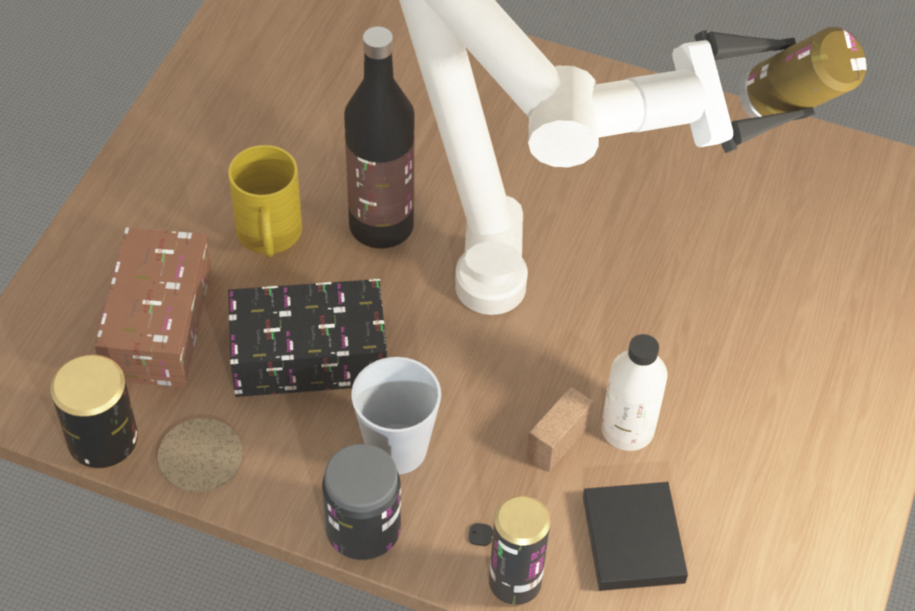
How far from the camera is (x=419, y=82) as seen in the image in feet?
6.793

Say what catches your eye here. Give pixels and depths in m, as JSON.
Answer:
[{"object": "can", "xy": [94, 411], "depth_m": 1.643}, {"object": "key", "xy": [480, 534], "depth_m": 1.690}]

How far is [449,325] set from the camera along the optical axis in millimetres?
1850

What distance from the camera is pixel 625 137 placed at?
2.024m

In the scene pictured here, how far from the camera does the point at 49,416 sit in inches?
69.53

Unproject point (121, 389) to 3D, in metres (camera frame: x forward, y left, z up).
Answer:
(1.660, 0.337, -0.084)

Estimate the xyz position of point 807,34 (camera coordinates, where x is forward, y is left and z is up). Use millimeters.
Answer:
(3203, -678, 524)

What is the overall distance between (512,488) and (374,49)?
47.5cm

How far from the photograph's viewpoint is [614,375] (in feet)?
5.520

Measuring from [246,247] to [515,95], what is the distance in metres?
0.541

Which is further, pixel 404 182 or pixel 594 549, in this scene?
pixel 404 182

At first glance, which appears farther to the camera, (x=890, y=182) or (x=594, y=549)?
(x=890, y=182)

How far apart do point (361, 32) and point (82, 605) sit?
3.159 feet

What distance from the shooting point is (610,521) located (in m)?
1.684

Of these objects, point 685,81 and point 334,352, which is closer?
point 685,81

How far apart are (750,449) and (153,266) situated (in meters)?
0.676

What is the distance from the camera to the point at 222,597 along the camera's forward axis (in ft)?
8.083

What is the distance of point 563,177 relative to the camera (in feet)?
6.509
